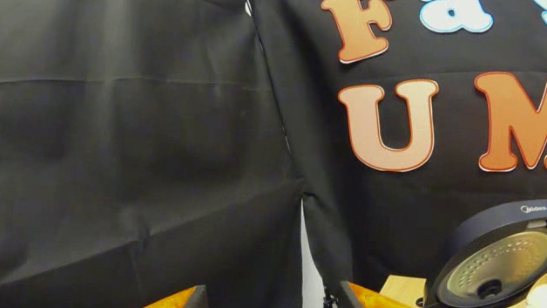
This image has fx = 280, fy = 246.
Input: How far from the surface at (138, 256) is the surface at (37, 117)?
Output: 0.383 metres
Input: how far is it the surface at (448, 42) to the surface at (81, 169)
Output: 0.995 metres
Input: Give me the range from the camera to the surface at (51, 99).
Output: 0.398 metres
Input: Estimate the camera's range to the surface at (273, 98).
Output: 1.078 metres
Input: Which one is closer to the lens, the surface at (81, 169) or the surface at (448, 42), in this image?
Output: The surface at (81, 169)
